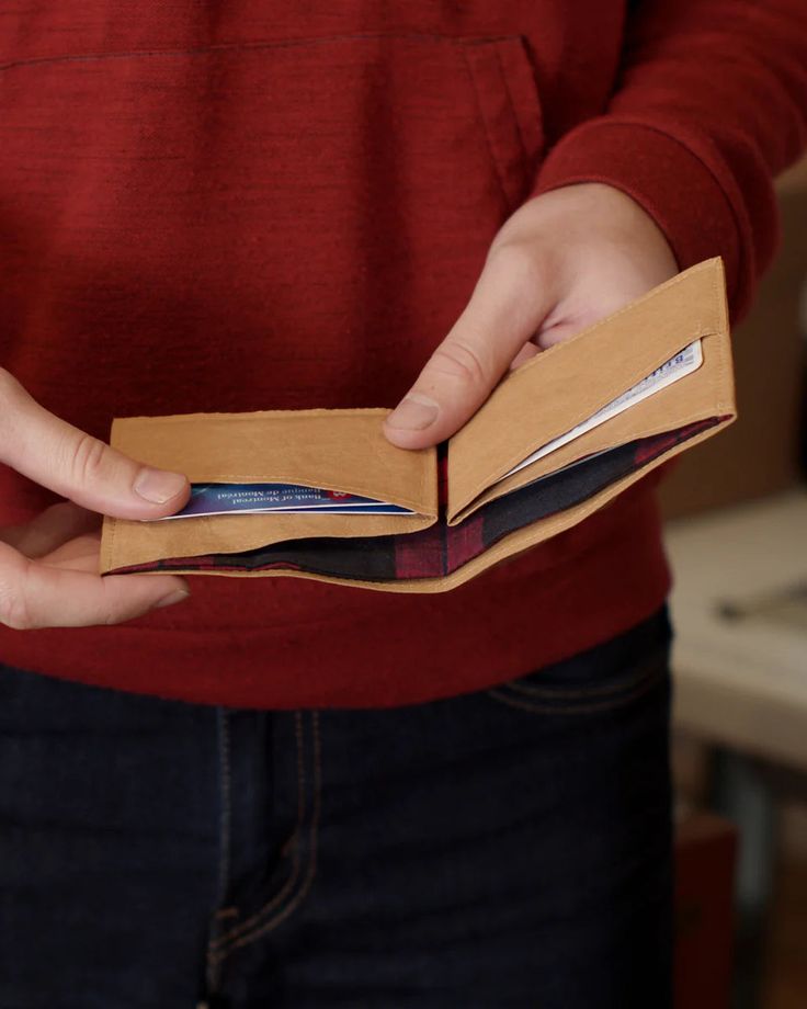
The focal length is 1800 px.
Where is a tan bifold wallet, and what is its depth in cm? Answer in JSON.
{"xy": [456, 487], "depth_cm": 55.4}
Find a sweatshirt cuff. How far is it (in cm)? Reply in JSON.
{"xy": [657, 190], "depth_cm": 59.6}
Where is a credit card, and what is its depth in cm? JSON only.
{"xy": [277, 501], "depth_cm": 54.9}
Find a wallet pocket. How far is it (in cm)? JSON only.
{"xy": [269, 462], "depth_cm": 55.3}
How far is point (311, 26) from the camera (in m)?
0.58
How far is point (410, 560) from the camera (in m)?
0.55
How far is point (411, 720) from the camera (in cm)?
64.5
